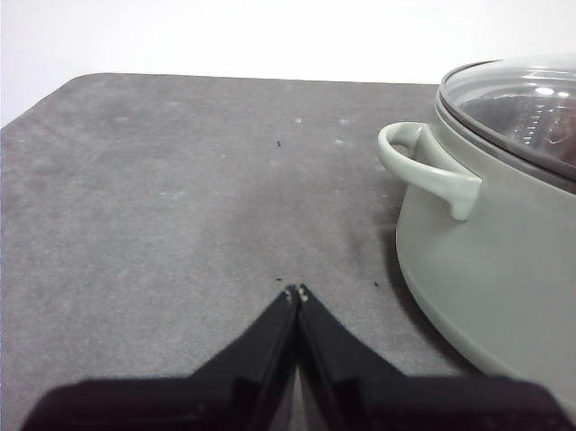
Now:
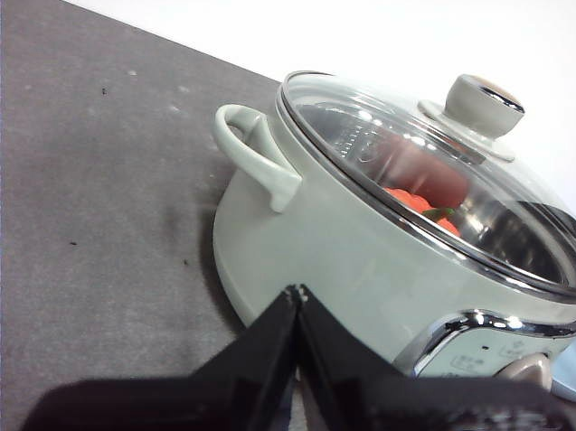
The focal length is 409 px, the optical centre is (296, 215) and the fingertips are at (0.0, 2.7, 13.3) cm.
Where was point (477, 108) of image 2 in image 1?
out of view
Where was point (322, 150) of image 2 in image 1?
[499, 144]
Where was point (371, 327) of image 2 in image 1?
out of view
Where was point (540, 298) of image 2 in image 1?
out of view
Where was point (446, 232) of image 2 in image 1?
out of view
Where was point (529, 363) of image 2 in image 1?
out of view
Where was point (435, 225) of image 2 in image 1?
out of view
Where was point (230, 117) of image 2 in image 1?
[391, 136]
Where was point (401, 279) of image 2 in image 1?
out of view
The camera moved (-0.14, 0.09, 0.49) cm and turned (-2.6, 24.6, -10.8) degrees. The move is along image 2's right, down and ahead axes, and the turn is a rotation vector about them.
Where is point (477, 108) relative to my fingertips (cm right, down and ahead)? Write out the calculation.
Match in image 1: out of view, so can't triangulate
Estimated depth ~ 24.2 cm
Right of the camera = (x - centre x) * depth / focal length = (477 - 296) * 24.2 / 409 = 10.7 cm
Down from the camera = (y - centre y) * depth / focal length = (108 - 215) * 24.2 / 409 = -6.3 cm
Offset = (right, down, depth) - fingertips = (10.7, -6.3, 24.2) - (0.0, 2.7, 13.3) = (10.7, -9.0, 10.9) cm
Between the fingers? no
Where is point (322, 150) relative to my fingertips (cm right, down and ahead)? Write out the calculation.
Match in image 1: (499, 144)
Lens distortion: small
With the camera's turn undone = (499, 144) rotated by (2.6, -24.6, 10.8) degrees = (320, 153)
Parallax in y = 153 - 150 = 3 px, too small to triangulate
Estimated depth ~ 20.6 cm
Right of the camera = (x - centre x) * depth / focal length = (322 - 296) * 20.6 / 409 = 1.3 cm
Down from the camera = (y - centre y) * depth / focal length = (150 - 215) * 20.6 / 409 = -3.3 cm
Offset = (right, down, depth) - fingertips = (1.3, -3.3, 20.6) - (0.0, 2.7, 13.3) = (1.3, -6.0, 7.3) cm
Between the fingers? no
